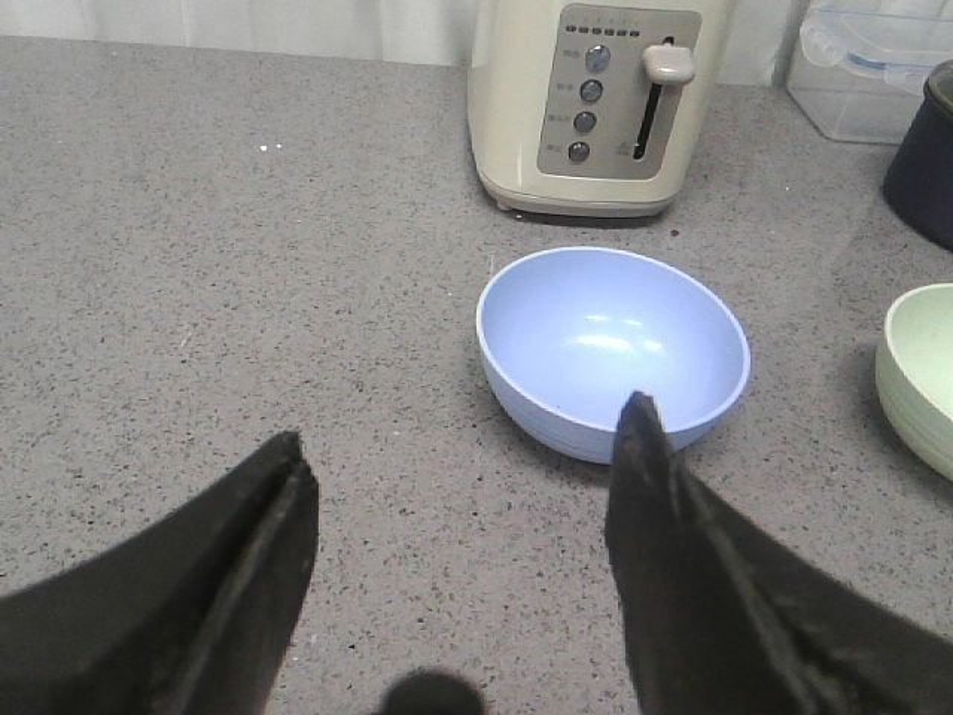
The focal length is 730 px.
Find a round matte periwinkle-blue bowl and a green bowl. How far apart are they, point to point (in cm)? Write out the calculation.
Round matte periwinkle-blue bowl: at (584, 326), depth ≈ 42.2 cm
Green bowl: at (915, 350), depth ≈ 40.0 cm
Gap in the image plane ≈ 17.6 cm
Depth gap = 42.2 − 40.0 = 2.2 cm
Straight-line distance = √(gap in the image plane² + depth gap²) = √(17.6² + 2.2²) = 17.7 cm
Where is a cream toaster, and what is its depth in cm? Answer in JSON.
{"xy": [587, 96], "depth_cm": 45.2}
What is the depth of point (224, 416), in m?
0.371
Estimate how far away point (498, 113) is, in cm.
48.3
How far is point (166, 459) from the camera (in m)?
0.349
